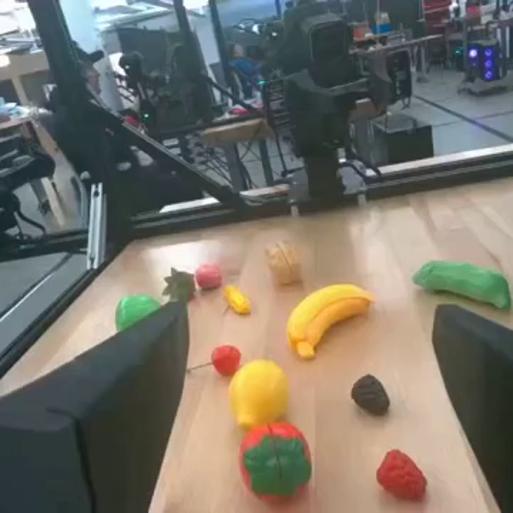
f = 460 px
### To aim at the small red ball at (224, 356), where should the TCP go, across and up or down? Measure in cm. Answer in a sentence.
Shift 5.1 cm to the left and 16.3 cm down.

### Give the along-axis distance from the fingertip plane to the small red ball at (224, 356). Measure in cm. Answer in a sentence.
It's 24.1 cm.

